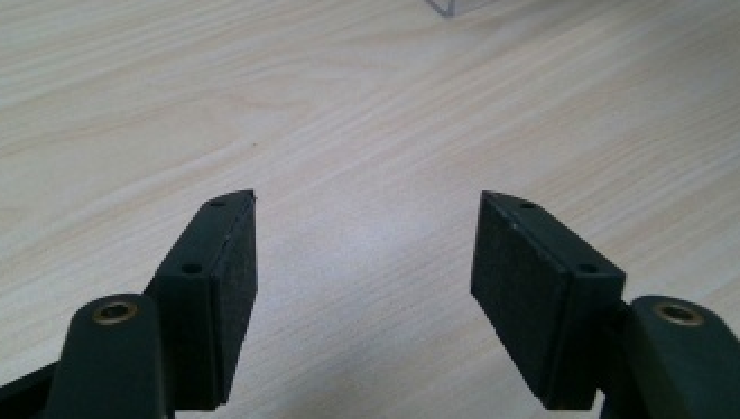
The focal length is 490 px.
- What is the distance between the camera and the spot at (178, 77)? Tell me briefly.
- The scene depth at the spot at (178, 77) is 19.2 cm.
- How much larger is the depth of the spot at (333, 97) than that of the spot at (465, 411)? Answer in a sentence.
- The spot at (333, 97) sits deeper in the scene than the spot at (465, 411), by 6.0 cm.
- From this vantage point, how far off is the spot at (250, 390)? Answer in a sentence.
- Judging by eye, the spot at (250, 390) is 12.8 cm from the camera.
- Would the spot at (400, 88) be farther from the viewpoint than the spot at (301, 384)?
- yes
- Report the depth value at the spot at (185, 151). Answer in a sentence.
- The spot at (185, 151) has a depth from the camera of 17.2 cm.
